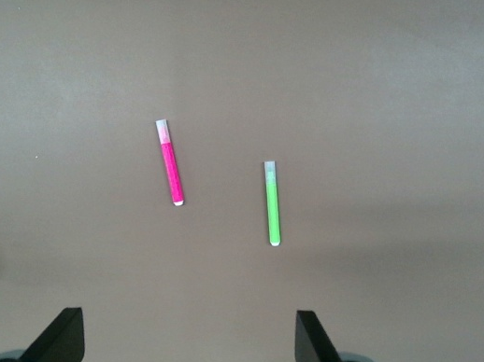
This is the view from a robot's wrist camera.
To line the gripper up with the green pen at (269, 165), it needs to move 9.5 cm right.
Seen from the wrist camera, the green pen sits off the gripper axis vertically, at 4.8 cm up.
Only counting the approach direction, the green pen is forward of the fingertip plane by 39.8 cm.
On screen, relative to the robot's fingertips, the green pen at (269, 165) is higher.
